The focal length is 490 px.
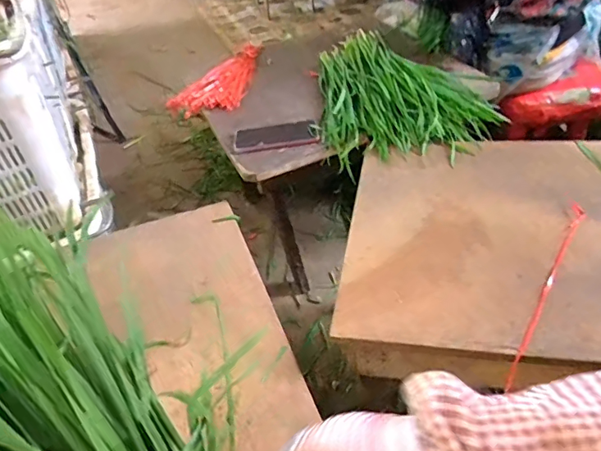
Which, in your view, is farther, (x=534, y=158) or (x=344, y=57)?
(x=344, y=57)

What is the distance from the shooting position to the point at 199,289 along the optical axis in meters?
0.778

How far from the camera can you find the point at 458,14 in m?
1.130

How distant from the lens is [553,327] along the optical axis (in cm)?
59.8

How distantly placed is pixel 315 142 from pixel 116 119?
3.814ft

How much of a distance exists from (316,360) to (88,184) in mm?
611

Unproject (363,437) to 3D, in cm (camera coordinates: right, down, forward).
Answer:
(4.2, 14.1, 32.6)

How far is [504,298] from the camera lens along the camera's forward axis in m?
0.634

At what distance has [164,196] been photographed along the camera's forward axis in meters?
1.634

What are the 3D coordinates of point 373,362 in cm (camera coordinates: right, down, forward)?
(9.7, 18.2, 65.6)

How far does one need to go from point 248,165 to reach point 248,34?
2050 mm

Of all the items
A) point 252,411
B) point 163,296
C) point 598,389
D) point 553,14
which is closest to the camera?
point 598,389

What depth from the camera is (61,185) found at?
0.905m

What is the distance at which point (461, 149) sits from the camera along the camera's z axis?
36.03 inches

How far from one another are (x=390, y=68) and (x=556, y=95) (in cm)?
50.0

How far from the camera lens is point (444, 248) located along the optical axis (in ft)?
2.354

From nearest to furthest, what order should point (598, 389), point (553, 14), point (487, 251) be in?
point (598, 389)
point (487, 251)
point (553, 14)

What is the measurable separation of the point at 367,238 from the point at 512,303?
0.225m

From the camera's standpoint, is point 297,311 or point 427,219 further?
point 297,311

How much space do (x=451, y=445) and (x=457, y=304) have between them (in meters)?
0.354

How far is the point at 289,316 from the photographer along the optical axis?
1.166 metres

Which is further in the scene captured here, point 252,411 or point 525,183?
point 525,183

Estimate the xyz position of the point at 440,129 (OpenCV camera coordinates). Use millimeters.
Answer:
(269, -183, 939)
